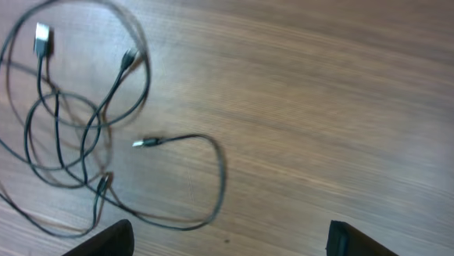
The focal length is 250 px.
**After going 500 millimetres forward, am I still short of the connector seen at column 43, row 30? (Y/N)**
N.

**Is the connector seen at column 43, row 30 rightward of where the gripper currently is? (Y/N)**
N.

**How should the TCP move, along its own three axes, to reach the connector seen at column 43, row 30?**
Left by 215 millimetres, then up by 66 millimetres, then forward by 233 millimetres.

